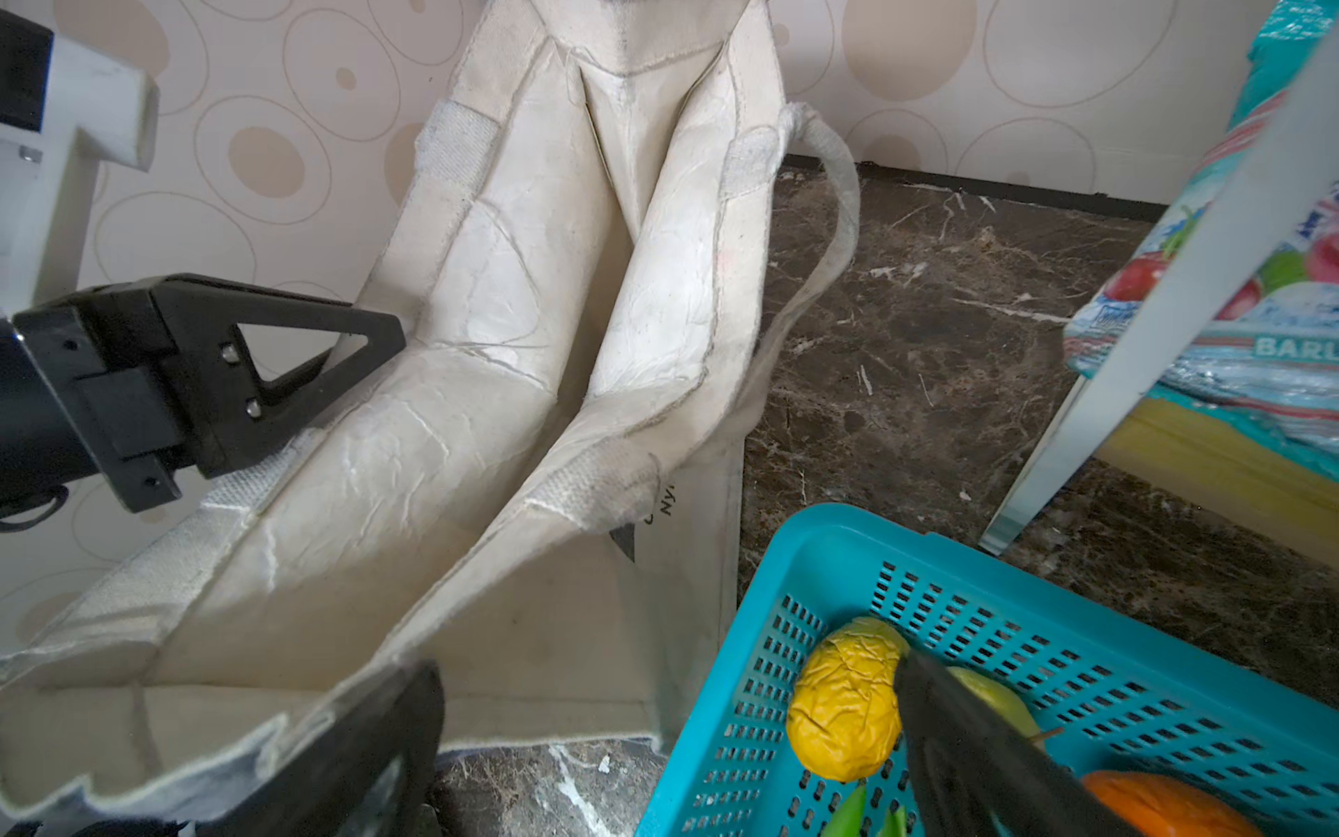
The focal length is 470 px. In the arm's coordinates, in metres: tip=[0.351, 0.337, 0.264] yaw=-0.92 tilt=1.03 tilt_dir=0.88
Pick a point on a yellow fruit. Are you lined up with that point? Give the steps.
Yellow fruit: pixel (844, 725)
Spot straight below the gripper: (795, 693)
Offset right in the picture ≈ 0.023 m
Offset up in the picture ≈ -0.014 m
Picture right, in the arm's axes = (cos(yaw), sin(yaw)) = (cos(-0.92), sin(-0.92)) = (0.606, -0.796)
Picture up, in the arm's axes = (-sin(yaw), cos(yaw)) = (0.796, 0.606)
Move = offset right * picture right + offset up * picture up = 0.023 * (0.606, -0.796) + (-0.014) * (0.796, 0.606) = (0.003, -0.027) m
Target = tip + move = (0.351, 0.337) + (0.003, -0.027) = (0.354, 0.310) m
Distance to move = sqrt(0.003^2 + (-0.027)^2) = 0.027 m
Lined up (within 0.02 m)? 0.027 >= 0.02, so no
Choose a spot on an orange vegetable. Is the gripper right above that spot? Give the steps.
Orange vegetable: pixel (1169, 809)
Spot straight below the gripper: (795, 693)
Offset right in the picture ≈ 0.146 m
Offset up in the picture ≈ -0.041 m
Picture right, in the arm's axes = (cos(yaw), sin(yaw)) = (cos(-0.92), sin(-0.92)) = (0.606, -0.796)
Picture up, in the arm's axes = (-sin(yaw), cos(yaw)) = (0.796, 0.606)
Move = offset right * picture right + offset up * picture up = 0.146 * (0.606, -0.796) + (-0.041) * (0.796, 0.606) = (0.056, -0.141) m
Target = tip + move = (0.351, 0.337) + (0.056, -0.141) = (0.407, 0.196) m
Distance to move = sqrt(0.056^2 + (-0.141)^2) = 0.152 m
Lined up (within 0.02 m)? 0.152 >= 0.02, so no
